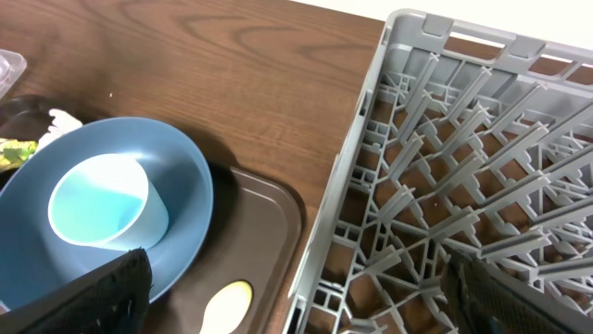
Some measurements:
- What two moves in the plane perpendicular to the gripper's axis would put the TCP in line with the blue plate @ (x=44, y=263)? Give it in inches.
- Go 9.5 in to the left and 5.2 in down.
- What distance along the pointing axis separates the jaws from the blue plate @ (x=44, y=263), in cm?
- The blue plate @ (x=44, y=263) is 14.7 cm ahead.
